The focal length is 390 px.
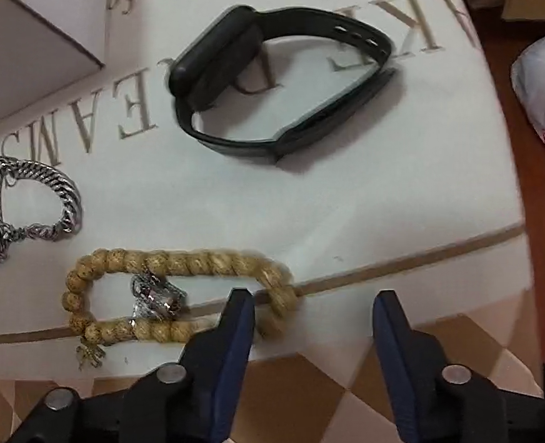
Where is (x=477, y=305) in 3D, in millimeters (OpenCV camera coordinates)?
(73, 31, 122)

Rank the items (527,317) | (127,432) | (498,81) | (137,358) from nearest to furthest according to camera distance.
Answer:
1. (127,432)
2. (527,317)
3. (137,358)
4. (498,81)

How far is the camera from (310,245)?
13.4 cm

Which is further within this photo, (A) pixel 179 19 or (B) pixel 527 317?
(A) pixel 179 19

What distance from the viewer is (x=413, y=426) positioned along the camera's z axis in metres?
0.068

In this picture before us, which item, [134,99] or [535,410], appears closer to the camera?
[535,410]

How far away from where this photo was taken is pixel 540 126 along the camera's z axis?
1.487ft

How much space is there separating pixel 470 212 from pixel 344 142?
0.052 m

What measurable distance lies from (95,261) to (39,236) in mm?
38

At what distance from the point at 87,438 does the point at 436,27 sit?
0.569 feet

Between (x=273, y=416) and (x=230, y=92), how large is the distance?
0.125 meters

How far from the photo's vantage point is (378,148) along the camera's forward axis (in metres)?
0.131

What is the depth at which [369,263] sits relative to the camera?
0.427 feet

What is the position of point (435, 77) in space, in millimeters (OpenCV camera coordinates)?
(60, -54, 128)

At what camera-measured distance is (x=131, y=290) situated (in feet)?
0.482

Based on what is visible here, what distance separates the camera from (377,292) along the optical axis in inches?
5.10

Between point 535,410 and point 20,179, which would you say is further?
point 20,179

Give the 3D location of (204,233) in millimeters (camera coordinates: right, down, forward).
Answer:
(-25, 5, 142)

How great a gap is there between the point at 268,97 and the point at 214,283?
0.236ft

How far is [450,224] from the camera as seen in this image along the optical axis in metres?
0.125

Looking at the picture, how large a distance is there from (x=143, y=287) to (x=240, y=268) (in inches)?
1.64

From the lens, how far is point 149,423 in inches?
2.56

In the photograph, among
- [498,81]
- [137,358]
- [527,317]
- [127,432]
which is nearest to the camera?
[127,432]
